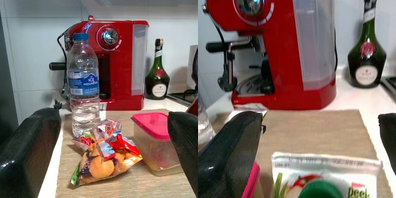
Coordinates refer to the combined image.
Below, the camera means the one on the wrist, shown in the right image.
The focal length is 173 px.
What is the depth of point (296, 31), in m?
0.324
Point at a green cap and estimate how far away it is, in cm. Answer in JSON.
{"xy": [319, 194], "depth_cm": 10.2}
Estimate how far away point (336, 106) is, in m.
0.401
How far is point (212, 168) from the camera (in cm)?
5.5
